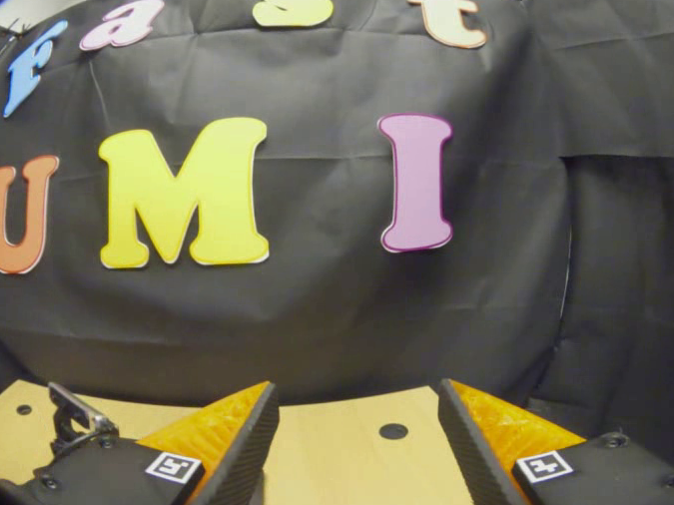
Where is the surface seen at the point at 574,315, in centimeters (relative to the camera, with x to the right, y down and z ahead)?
(60.5, 18.4, 64.5)

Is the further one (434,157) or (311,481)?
(434,157)

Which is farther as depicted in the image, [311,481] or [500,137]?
[500,137]

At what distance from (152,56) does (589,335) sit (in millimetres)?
1371

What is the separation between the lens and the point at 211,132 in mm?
578

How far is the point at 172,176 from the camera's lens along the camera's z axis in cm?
56.7

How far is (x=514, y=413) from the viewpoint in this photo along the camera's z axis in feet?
0.308

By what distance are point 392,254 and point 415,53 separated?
0.579 metres

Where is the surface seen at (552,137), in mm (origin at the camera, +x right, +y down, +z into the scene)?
(554, -346, 650)

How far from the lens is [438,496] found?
32.1cm

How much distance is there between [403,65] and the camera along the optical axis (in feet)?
2.103

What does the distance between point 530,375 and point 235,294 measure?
0.776 metres

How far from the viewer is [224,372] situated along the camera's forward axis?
599 mm

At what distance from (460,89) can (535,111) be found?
22.9cm

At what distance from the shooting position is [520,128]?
2.112ft

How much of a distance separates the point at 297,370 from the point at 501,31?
116.0 cm

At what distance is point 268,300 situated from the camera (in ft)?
1.958

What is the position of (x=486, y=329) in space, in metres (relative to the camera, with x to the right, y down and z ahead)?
(0.339, 0.201, 0.657)

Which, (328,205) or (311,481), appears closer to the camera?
(311,481)

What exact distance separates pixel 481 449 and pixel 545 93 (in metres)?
0.956

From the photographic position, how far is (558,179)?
65.2 cm
